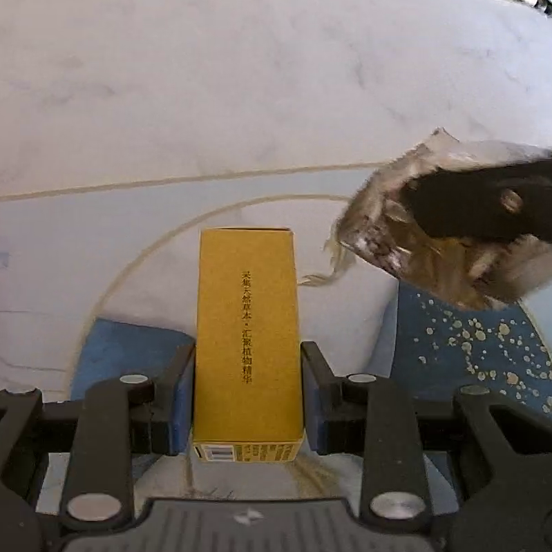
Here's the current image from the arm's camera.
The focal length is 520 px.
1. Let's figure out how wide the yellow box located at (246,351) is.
Approx. 0.028 m.
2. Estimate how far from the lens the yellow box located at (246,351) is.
Approx. 0.139 m.
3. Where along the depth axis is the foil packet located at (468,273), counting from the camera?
Approx. 0.131 m.
